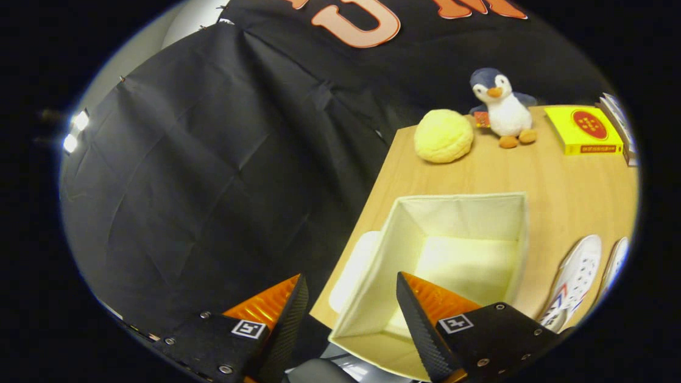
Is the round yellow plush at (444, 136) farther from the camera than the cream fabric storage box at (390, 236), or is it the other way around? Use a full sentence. Of the two, the round yellow plush at (444, 136) and the cream fabric storage box at (390, 236), the farther is the round yellow plush.
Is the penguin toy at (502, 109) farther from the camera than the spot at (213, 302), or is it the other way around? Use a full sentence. Of the two, the penguin toy at (502, 109) and the spot at (213, 302), the farther is the spot at (213, 302).
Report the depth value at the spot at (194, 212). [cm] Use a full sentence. Measured from the camera, the spot at (194, 212) is 67 cm away.
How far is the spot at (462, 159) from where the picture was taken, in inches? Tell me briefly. The spot at (462, 159) is at a depth of 18 in.
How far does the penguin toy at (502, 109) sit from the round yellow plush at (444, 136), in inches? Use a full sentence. The direct distance between the round yellow plush at (444, 136) and the penguin toy at (502, 109) works out to 7 in.
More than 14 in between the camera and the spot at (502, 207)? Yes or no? No.
